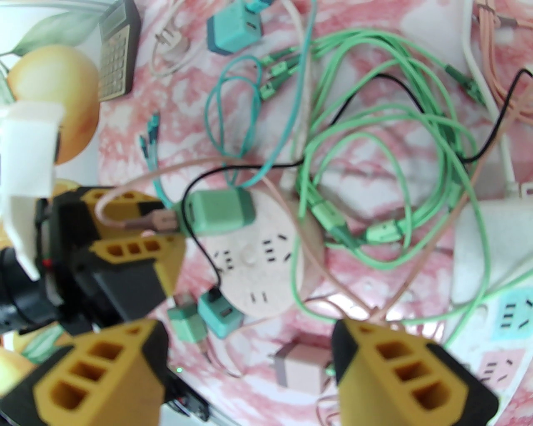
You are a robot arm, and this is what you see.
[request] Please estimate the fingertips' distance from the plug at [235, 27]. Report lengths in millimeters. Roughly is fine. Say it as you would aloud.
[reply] two hundred eighteen millimetres
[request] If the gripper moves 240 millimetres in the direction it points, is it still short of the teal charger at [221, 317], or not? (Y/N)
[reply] N
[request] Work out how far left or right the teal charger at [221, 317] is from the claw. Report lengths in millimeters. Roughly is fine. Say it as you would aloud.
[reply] twenty-eight millimetres left
